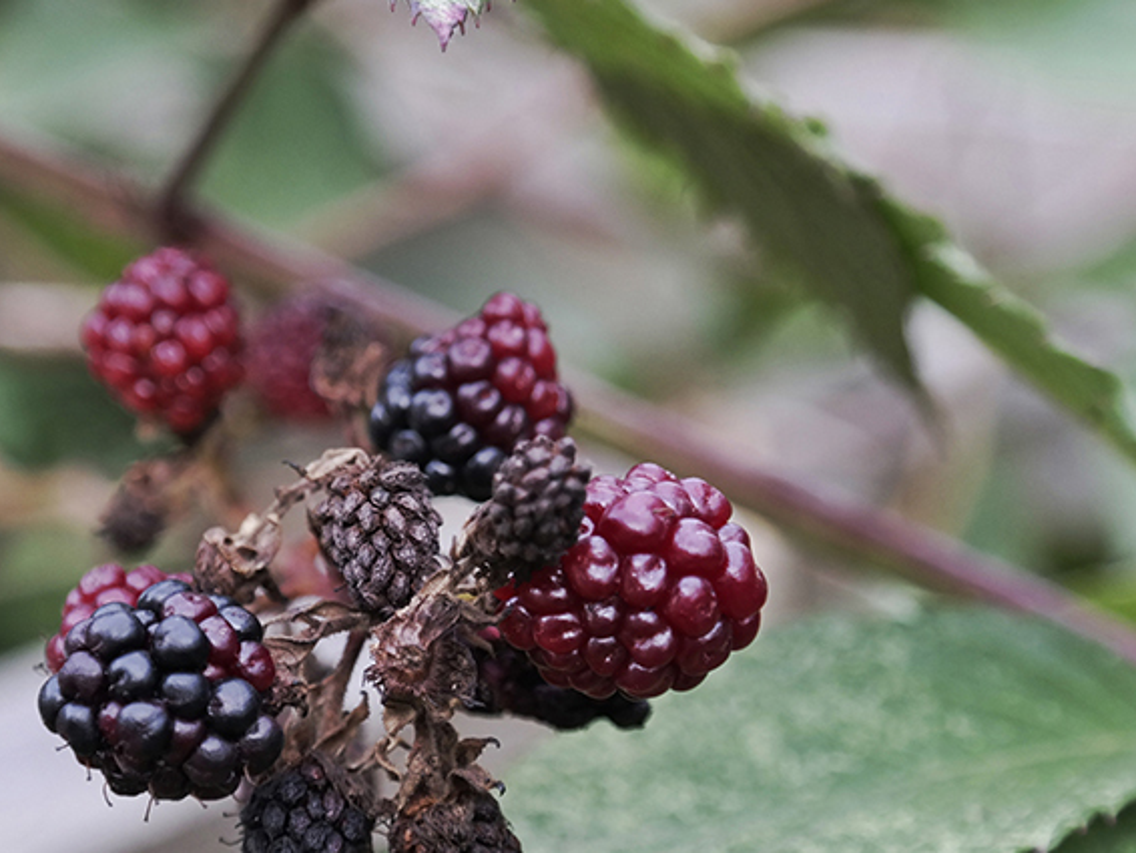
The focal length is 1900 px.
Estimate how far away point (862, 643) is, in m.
0.17
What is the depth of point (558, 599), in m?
0.12
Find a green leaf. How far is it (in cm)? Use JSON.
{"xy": [1098, 404], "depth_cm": 16.3}
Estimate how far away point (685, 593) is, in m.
0.12
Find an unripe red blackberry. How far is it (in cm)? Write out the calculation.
Position in the image: (641, 591)
Edges: (534, 663), (737, 524)
Size in pixels = √((737 - 534)² + (663 - 524)²) = 246 px
True size ≈ 1.6 cm
Depth = focal length · true size / size in pixels = 1900 · 1.6 / 246 = 12.4 cm
